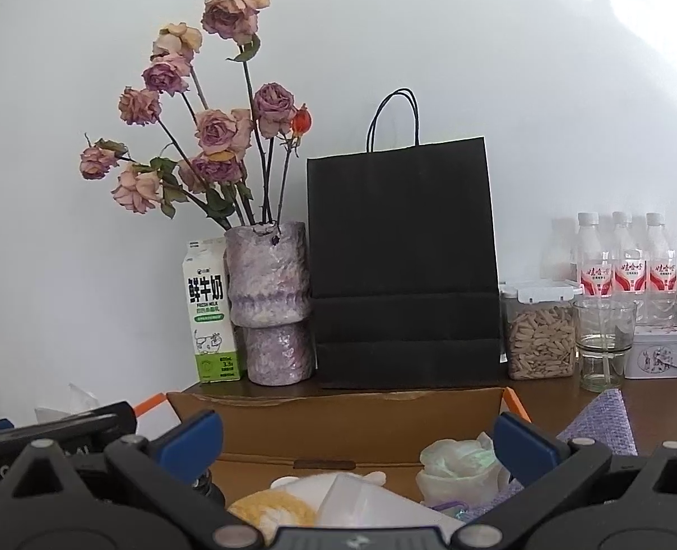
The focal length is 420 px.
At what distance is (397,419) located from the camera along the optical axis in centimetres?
32.6

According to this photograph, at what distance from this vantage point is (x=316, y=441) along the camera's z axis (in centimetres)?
34.9

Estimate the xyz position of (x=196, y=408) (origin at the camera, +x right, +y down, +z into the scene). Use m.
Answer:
(-0.141, 0.128, 0.378)

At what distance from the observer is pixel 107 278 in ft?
2.720

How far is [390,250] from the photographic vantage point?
1.814 feet

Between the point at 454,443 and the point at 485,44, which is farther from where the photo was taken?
the point at 485,44

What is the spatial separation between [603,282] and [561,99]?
0.984 ft

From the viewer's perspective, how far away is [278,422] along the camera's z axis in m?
0.357

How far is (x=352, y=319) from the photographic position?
0.568 meters

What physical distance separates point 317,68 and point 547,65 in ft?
1.269

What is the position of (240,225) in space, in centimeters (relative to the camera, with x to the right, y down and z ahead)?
(-14.3, -7.3, 59.3)

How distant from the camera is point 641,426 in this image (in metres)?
0.321

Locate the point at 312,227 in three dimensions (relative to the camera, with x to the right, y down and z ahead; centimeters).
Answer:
(-3.7, -6.6, 58.1)

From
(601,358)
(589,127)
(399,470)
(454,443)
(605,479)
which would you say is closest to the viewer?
(605,479)

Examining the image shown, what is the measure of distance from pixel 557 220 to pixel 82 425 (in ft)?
2.116

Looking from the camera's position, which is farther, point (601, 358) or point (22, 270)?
point (22, 270)

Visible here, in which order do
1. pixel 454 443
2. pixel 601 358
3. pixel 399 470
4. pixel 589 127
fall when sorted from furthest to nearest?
pixel 589 127 → pixel 601 358 → pixel 399 470 → pixel 454 443

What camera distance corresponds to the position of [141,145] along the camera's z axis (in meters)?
0.774

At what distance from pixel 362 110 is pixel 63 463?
0.667m

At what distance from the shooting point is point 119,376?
0.847m

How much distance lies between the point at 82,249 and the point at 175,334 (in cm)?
33.7

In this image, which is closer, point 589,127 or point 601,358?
point 601,358

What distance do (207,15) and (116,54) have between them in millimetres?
586
